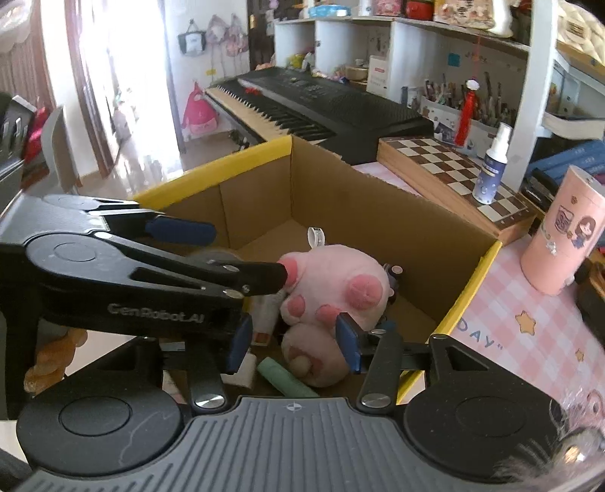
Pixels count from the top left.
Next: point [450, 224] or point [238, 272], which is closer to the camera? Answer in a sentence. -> Of point [238, 272] and point [450, 224], the one nearer the lens is point [238, 272].
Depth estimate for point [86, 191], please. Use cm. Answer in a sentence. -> Point [86, 191] lies at roughly 192.2 cm from the camera.
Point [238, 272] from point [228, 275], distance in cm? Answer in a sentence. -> The real-world distance between point [238, 272] and point [228, 275] is approximately 0.8 cm.
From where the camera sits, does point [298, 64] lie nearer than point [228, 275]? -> no
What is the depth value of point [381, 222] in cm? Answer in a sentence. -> Point [381, 222] appears at a camera distance of 24.3 cm.
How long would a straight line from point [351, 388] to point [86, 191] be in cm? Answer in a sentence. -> The Euclidean distance from point [351, 388] to point [86, 191] measures 258.5 cm.
